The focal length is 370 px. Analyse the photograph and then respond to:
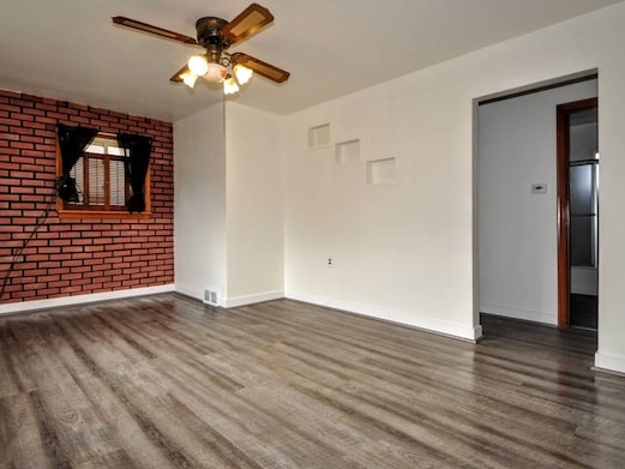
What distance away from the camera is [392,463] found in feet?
5.91

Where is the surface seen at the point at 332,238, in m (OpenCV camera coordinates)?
(0.26, 0.04, 4.87)

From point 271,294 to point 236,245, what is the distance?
93 cm

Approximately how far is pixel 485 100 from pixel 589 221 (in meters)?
3.79

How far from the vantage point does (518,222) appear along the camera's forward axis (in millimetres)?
4506

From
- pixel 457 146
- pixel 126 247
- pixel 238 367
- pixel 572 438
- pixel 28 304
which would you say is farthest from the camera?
pixel 126 247

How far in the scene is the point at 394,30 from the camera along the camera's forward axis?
10.00 ft

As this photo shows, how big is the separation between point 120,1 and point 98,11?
0.25 metres

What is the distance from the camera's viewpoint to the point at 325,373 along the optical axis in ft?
9.27

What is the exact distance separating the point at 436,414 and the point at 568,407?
2.70ft

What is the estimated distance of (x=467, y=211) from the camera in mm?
3595

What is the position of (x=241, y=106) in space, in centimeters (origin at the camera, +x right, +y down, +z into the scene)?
(-96, -173, 495)

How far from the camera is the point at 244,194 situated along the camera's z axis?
5023mm

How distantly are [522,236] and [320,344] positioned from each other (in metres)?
2.76

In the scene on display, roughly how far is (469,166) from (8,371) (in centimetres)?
422

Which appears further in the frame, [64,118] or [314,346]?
[64,118]

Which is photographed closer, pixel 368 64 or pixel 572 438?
pixel 572 438

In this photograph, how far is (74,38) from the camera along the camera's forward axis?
10.0 ft

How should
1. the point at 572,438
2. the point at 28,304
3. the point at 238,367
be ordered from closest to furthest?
the point at 572,438 → the point at 238,367 → the point at 28,304

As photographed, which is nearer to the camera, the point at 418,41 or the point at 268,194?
the point at 418,41

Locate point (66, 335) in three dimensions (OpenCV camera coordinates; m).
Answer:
(-2.47, 1.01, 3.66)

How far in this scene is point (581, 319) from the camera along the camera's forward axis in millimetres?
4440

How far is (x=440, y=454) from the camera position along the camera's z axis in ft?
6.17
